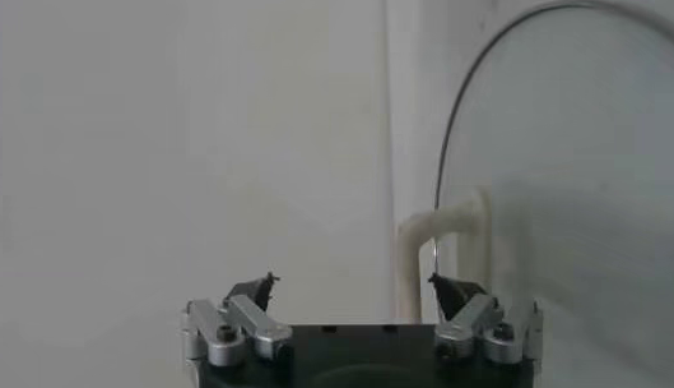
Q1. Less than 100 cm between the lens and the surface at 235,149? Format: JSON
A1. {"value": true}

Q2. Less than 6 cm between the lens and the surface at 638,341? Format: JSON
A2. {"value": false}

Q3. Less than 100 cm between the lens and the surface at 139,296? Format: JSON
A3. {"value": true}

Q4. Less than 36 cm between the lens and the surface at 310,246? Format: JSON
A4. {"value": false}

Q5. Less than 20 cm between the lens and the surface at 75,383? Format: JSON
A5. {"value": false}

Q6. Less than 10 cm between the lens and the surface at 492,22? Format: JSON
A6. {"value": false}

